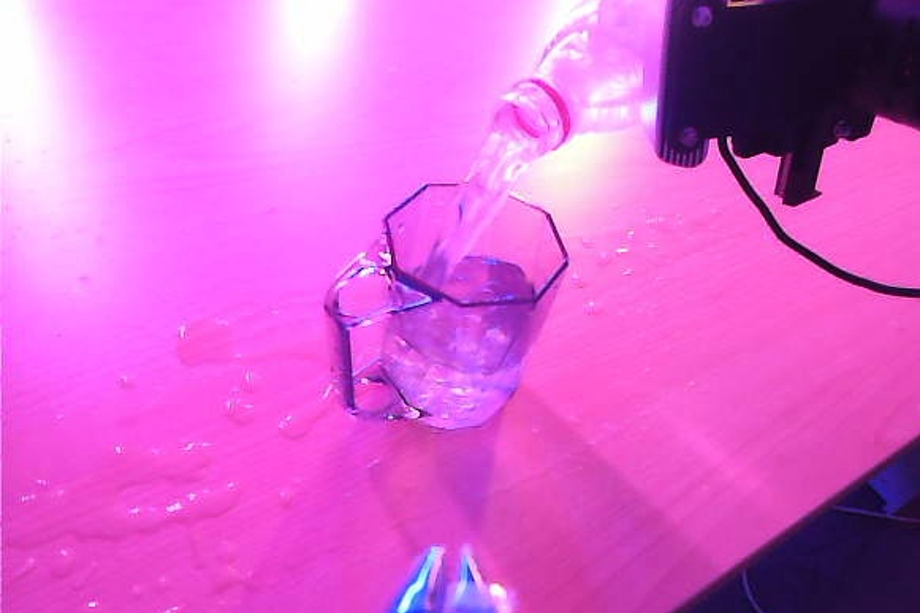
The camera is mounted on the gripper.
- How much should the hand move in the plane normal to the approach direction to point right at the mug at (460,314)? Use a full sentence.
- Aligning the claw with the mug at (460,314) in the tool frame takes 0.7 inches to the left and 2.9 inches down.
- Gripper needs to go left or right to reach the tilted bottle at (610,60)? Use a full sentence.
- Measured against the claw, the tilted bottle at (610,60) lies right.
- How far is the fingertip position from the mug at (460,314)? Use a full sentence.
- The Euclidean distance from the gripper fingertips to the mug at (460,314) is 8.1 inches.
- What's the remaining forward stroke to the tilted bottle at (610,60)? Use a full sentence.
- The tilted bottle at (610,60) lies ahead of the gripper tips, along the gripper axis, by 9.6 inches.
